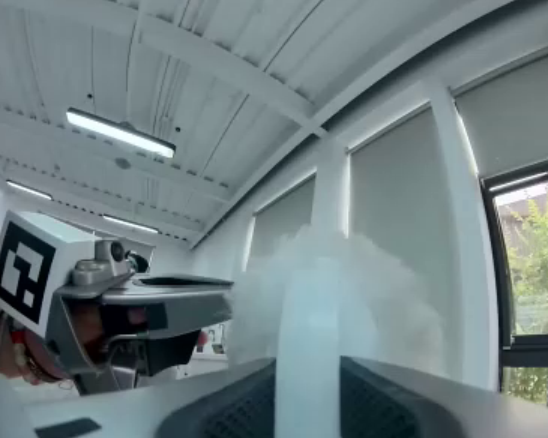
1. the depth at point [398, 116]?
135 cm
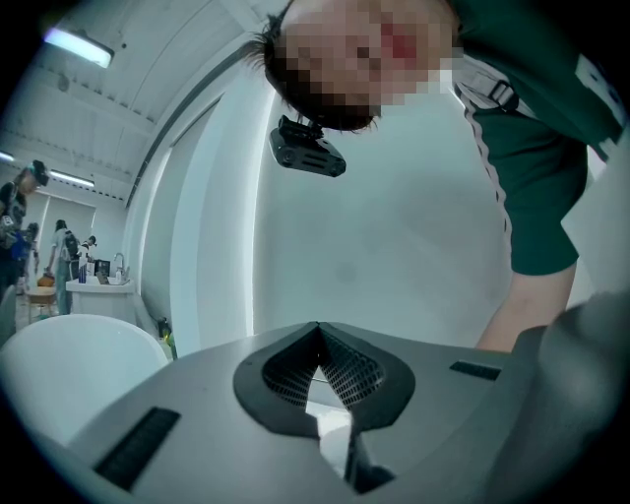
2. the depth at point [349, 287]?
33 cm
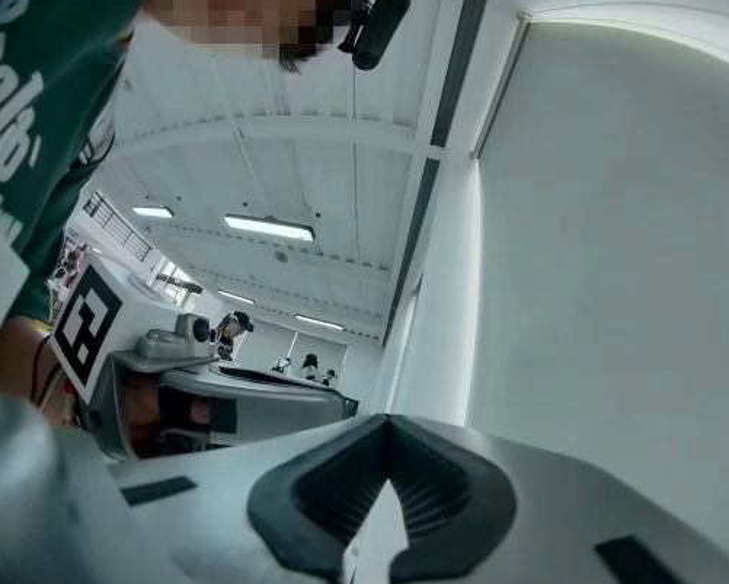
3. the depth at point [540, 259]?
37 cm
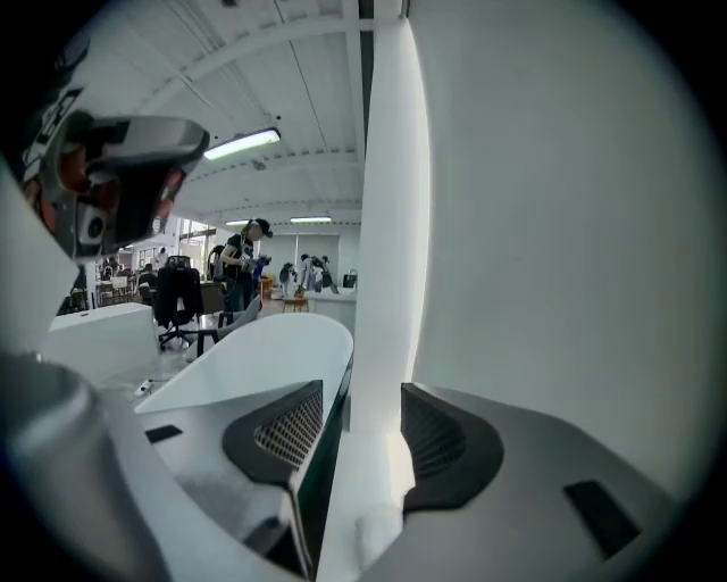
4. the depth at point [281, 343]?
90 cm
